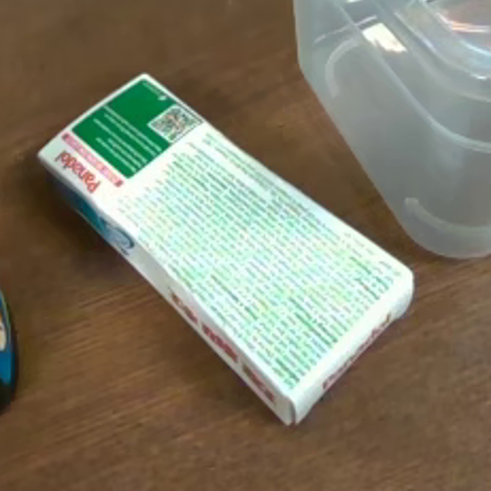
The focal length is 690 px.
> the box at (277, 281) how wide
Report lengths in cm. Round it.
The breadth of the box at (277, 281) is about 5 cm.
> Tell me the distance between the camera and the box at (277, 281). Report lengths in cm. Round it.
In camera coordinates, the box at (277, 281) has a depth of 20 cm.
